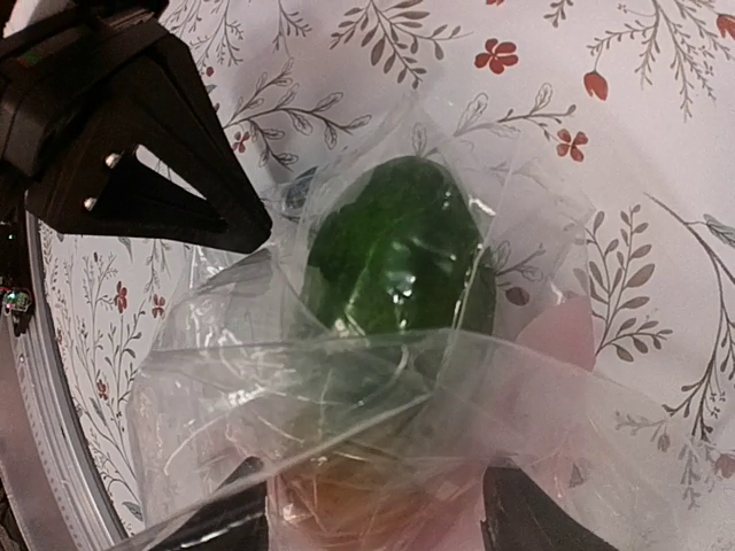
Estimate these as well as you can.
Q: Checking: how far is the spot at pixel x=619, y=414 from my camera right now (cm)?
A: 10.6
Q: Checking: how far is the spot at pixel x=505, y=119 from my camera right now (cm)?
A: 12.7
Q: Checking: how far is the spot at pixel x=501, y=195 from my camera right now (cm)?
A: 12.7
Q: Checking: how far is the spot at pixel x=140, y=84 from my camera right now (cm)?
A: 8.5
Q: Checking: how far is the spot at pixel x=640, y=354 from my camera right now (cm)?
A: 10.5
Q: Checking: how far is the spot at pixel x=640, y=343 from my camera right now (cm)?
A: 10.5
